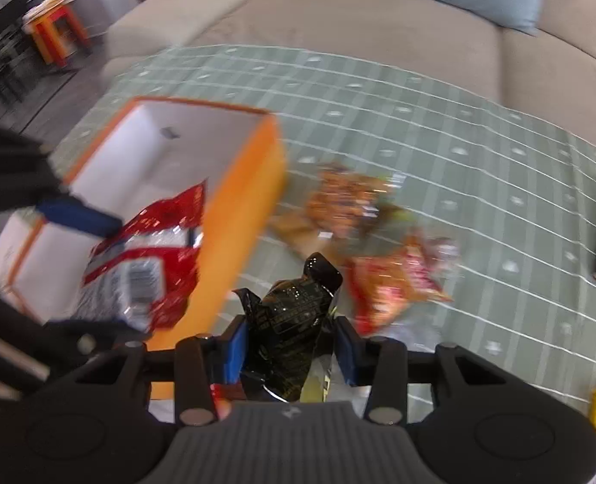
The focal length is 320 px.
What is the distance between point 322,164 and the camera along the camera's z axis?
0.402 metres

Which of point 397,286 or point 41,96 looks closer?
point 397,286

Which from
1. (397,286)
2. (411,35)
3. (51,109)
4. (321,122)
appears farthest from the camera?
(51,109)

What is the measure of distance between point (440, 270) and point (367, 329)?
8.7 centimetres

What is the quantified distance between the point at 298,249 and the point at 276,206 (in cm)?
6.4

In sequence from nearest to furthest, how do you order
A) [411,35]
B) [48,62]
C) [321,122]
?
[321,122], [411,35], [48,62]

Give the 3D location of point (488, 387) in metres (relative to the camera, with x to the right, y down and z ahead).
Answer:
(0.046, 0.035, 0.062)

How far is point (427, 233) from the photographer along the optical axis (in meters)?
0.341

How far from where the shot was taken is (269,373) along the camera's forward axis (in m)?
0.127

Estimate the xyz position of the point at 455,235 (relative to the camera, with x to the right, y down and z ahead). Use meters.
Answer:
(0.178, -0.008, 0.334)

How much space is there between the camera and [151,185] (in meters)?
0.426

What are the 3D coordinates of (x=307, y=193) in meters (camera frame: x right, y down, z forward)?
(0.012, -0.059, 0.386)

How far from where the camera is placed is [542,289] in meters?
0.288

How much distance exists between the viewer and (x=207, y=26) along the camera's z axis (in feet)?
2.257

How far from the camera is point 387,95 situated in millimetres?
454

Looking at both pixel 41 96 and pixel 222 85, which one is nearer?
pixel 222 85

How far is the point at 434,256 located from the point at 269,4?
77.3 cm

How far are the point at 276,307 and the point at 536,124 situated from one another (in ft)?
1.750

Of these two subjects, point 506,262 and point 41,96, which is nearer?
point 506,262

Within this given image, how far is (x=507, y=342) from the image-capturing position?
10.72 inches

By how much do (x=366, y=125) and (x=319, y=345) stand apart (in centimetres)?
37.4

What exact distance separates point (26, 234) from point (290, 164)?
0.500 m

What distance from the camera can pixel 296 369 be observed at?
126mm
